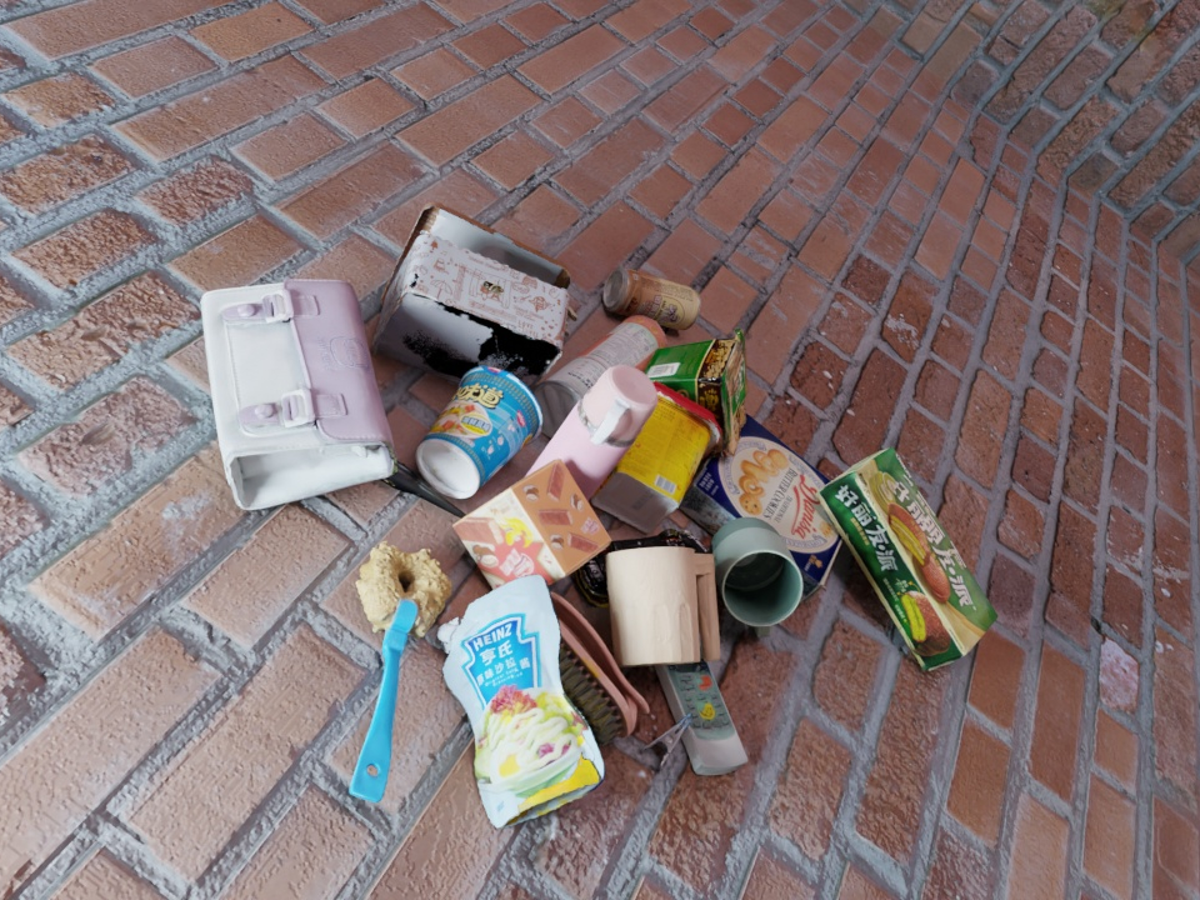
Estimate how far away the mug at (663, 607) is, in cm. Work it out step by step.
Opposite edges: (663, 546), (663, 665)
Real size ≈ 11.0 cm
Size in pixels = 665 − 546 = 119 px
Focal length ≈ 1150 px
Depth = focal length × real size / size in pixels = 1150 × 11.0 / 119 = 106.3 cm
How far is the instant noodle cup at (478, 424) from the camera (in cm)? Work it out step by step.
Opposite edges: (424, 480), (523, 382)
Real size ≈ 13.6 cm
Size in pixels = √((523 − 424)² + (480 − 382)²) = 139 px
Depth = focal length × real size / size in pixels = 1150 × 13.6 / 139 = 112.5 cm
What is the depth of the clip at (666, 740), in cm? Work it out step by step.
Opposite edges: (690, 714), (652, 768)
Real size ≈ 5.9 cm
Size in pixels = √((690 − 652)² + (768 − 714)²) = 66 px
Depth = focal length × real size / size in pixels = 1150 × 5.9 / 66 = 102.8 cm
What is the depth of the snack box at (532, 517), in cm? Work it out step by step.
Opposite edges: (479, 569), (587, 498)
Real size ≈ 11.9 cm
Size in pixels = √((587 − 479)² + (569 − 498)²) = 129 px
Depth = focal length × real size / size in pixels = 1150 × 11.9 / 129 = 106.1 cm
